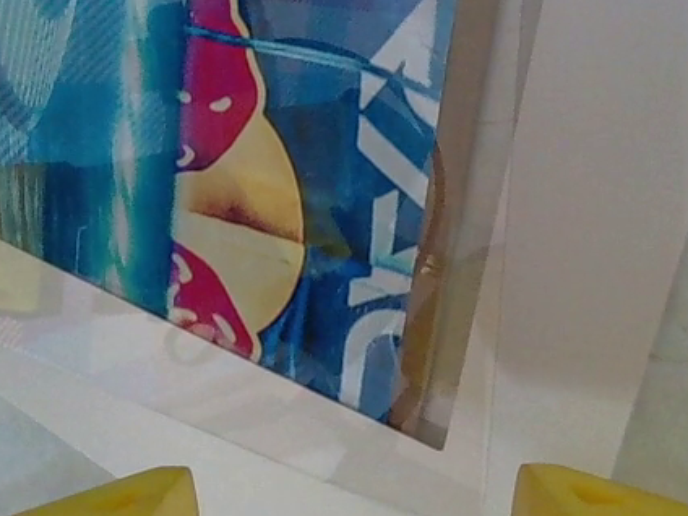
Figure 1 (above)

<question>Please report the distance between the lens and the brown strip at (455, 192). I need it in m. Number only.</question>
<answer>0.097</answer>
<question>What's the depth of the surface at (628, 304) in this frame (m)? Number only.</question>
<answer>0.088</answer>
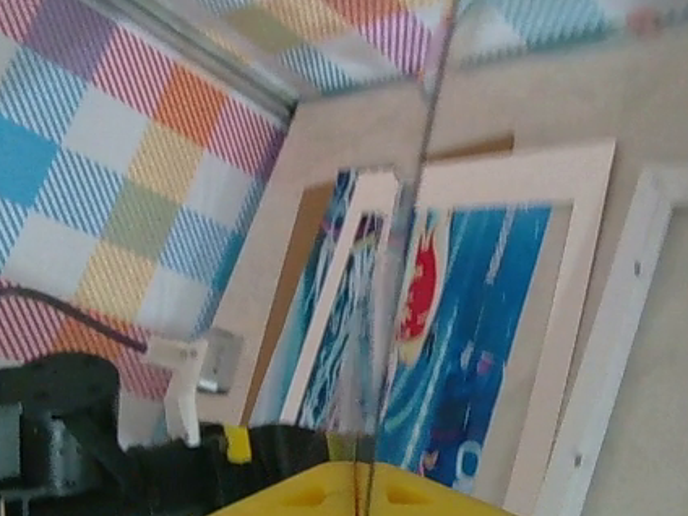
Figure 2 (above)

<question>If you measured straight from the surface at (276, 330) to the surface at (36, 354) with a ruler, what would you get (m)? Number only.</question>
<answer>0.304</answer>
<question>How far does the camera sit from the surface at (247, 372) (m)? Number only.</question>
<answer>0.740</answer>
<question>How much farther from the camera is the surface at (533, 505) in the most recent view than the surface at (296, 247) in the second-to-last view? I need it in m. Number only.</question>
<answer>0.318</answer>
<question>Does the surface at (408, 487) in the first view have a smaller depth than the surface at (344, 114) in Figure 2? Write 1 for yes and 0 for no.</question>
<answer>1</answer>
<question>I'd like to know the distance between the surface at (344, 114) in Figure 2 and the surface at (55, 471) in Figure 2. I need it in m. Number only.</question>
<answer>0.577</answer>
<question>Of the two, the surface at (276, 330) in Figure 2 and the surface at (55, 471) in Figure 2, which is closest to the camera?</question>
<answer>surface at (55, 471) in Figure 2</answer>
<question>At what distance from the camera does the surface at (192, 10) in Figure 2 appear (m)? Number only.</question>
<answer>0.796</answer>
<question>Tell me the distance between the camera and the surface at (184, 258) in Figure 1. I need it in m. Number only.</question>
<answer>0.133</answer>
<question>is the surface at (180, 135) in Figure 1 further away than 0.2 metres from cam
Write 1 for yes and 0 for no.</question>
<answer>0</answer>
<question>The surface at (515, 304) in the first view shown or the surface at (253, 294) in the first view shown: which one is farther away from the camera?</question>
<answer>surface at (253, 294) in the first view shown</answer>
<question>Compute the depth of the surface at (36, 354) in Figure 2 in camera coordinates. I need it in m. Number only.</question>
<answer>0.773</answer>
